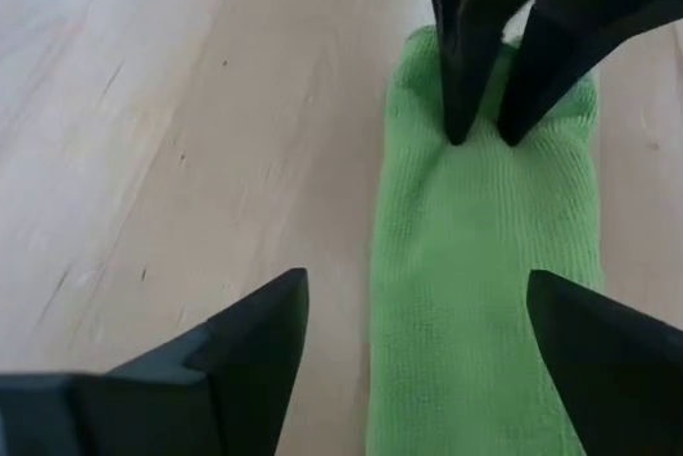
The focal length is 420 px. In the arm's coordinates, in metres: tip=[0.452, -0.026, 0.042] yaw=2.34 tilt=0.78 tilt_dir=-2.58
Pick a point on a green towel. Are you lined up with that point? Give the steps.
Green towel: at (488, 212)
Spot straight below the gripper: (375, 324)
Gap right in the image ≈ 0.046 m
Gap up in the image ≈ 0.046 m
Image right, in the arm's axes = (cos(yaw), sin(yaw)) = (cos(2.34), sin(2.34)) = (-0.696, 0.718)
Image up, in the arm's axes = (-sin(yaw), cos(yaw)) = (-0.718, -0.696)
Move = gap right × image right + gap up × image up = 0.046 × (-0.696, 0.718) + 0.046 × (-0.718, -0.696) = (-0.065, 0.001) m
Target = tip + move = (0.452, -0.026) + (-0.065, 0.001) = (0.387, -0.025) m
Distance to move = √((-0.065)² + 0.001²) = 0.065 m
Lined up (within 0.02 m)? 0.065 ≥ 0.02, so no
